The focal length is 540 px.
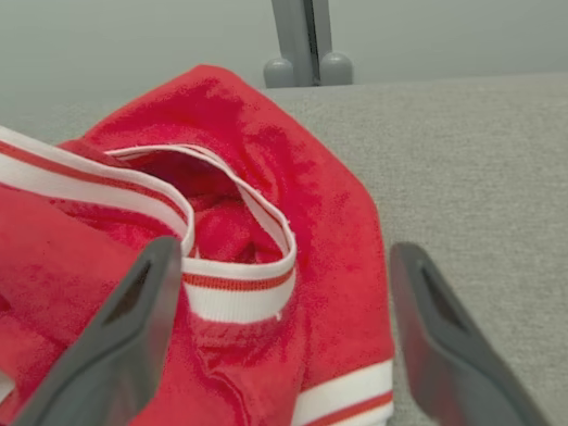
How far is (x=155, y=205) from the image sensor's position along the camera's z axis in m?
0.17

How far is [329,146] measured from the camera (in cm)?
30.5

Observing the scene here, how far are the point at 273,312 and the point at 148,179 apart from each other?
0.194ft

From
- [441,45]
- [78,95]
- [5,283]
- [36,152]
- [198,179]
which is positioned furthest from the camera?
[78,95]

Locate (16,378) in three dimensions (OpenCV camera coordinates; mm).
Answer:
(-69, 43, 136)

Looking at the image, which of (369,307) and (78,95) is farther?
(78,95)

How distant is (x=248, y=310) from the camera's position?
0.15 metres

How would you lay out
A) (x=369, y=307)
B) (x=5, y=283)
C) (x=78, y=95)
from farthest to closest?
1. (x=78, y=95)
2. (x=369, y=307)
3. (x=5, y=283)

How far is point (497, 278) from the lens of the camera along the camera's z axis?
0.716 ft

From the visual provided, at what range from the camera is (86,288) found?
0.463 ft

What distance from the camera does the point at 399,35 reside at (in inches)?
24.21

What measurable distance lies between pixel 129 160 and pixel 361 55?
0.50m

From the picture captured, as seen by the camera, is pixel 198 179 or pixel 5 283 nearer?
pixel 5 283

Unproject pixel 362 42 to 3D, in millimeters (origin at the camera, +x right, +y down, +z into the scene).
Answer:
(92, -200, 628)

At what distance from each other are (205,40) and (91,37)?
14.9 centimetres

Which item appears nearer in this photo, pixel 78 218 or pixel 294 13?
pixel 78 218

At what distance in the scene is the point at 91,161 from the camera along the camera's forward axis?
184 mm

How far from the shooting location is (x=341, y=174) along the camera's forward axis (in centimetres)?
20.9

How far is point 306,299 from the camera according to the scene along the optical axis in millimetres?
188

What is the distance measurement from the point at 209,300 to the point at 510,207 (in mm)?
163

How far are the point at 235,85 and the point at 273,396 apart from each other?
12.6 centimetres

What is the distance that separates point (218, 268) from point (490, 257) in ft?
0.43

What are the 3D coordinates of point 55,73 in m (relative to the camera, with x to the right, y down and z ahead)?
(-0.307, -0.189, 0.723)
